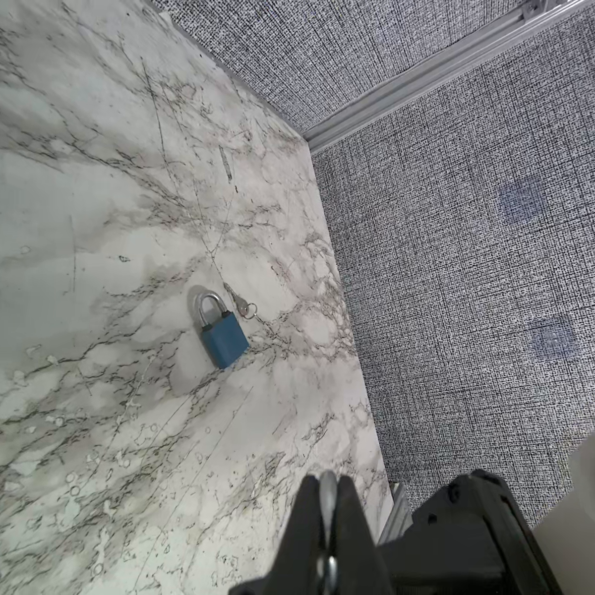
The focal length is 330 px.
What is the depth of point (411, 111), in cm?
67.0
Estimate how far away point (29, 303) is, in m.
0.205
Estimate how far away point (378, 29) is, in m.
0.540
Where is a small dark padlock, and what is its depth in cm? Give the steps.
Position in the image: (222, 335)
Endpoints: (202, 336), (236, 318)
Apparent size = sqrt((236 - 202)**2 + (336 - 318)**2) = 38 px
Physical size ~ 3.9 cm
Depth = focal length * physical size / apparent size = 330 * 3.9 / 38 = 33.9 cm
